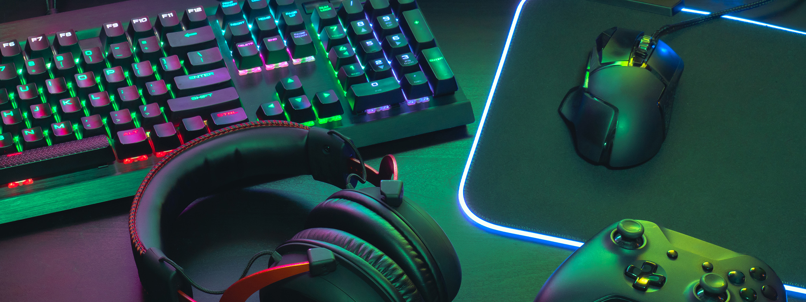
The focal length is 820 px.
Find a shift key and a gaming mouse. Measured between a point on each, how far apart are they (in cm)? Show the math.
Shift key: pixel (203, 104), depth: about 56.8 cm
Gaming mouse: pixel (624, 98), depth: about 58.2 cm
Difference across the image: about 29.6 cm
Depth difference = 58.2 - 56.8 = 1.4 cm
Distance = sqrt(difference across the image^2 + depth difference^2) = sqrt(29.6^2 + 1.4^2) = 29.6 cm
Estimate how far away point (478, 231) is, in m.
0.570
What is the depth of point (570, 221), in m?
0.571
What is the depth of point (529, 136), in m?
0.623
